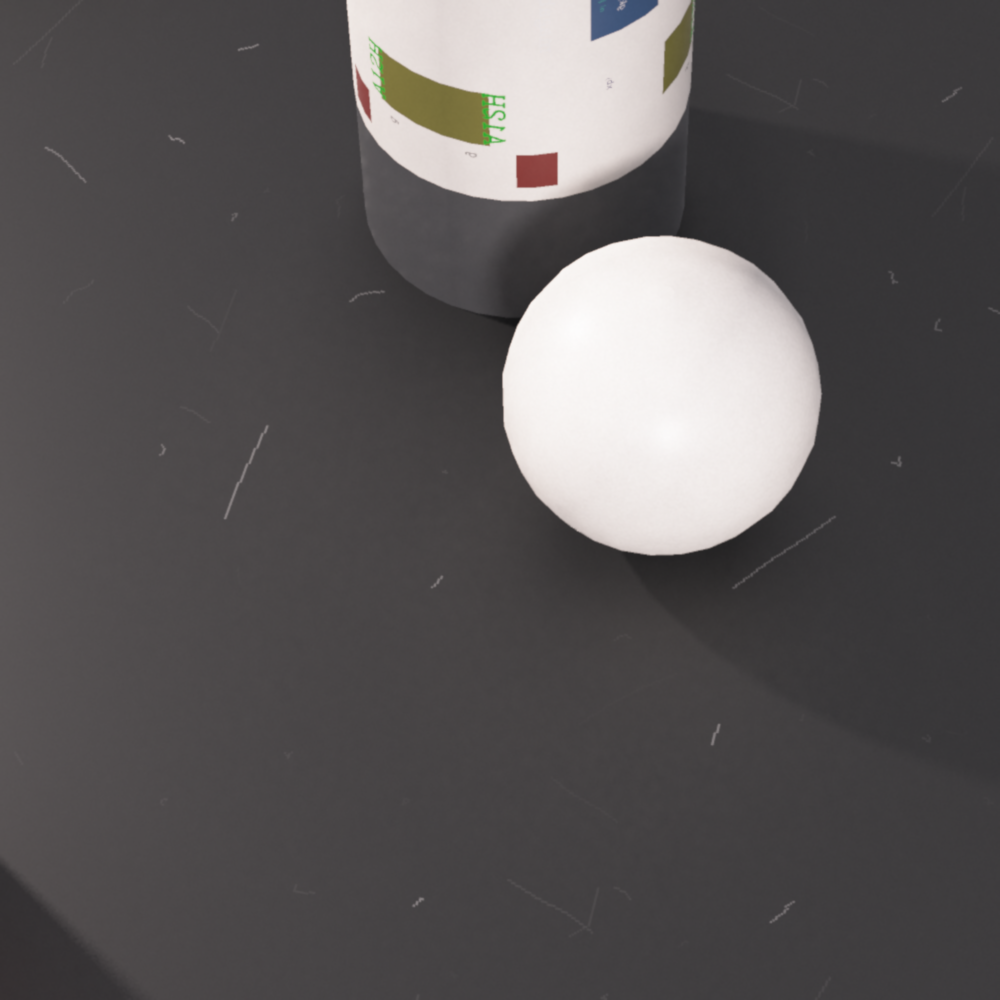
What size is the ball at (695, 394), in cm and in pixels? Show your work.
Physical span ≈ 6.5 cm
Opposite edges: (504, 401), (820, 390)
Span in the image = √((820 - 504)² + (401 - 390)²) = 316 px
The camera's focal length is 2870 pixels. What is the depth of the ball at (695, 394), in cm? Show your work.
Depth = focal length · physical span / span in the image = 2870 · 6.5 / 316 = 59.0 cm
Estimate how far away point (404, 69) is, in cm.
60.6
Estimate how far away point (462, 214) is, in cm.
63.3
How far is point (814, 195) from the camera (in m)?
0.679
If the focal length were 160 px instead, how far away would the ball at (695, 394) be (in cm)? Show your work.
Depth = focal length · physical span / span in the image = 160 · 6.5 / 316 = 3.3 cm
